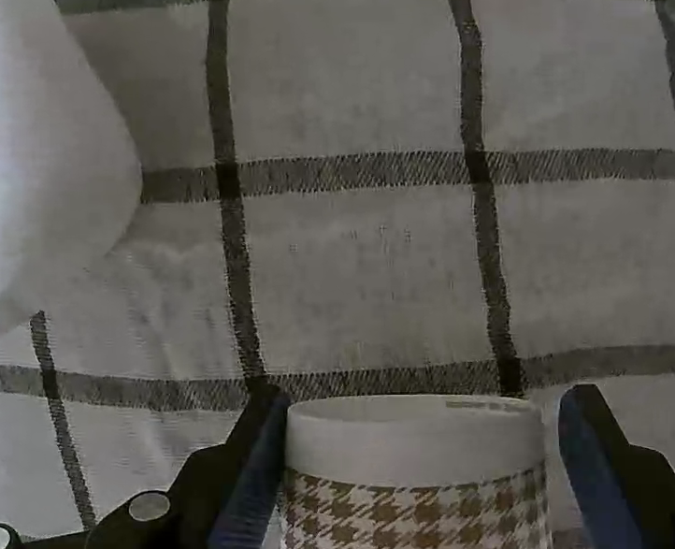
Measured from the camera, the closer of pixel <539, 181> and pixel <661, 490> is pixel <661, 490>.
The camera's distance to pixel <62, 309> comes out to 14 centimeters.
As the crow flies, pixel <62, 309> to pixel <315, 343> is 7 centimeters.
Between pixel <661, 490> and pixel <13, 214>, the distance is 12 centimeters.
From the viewpoint of this photo, pixel <13, 214> is 9 centimeters away.
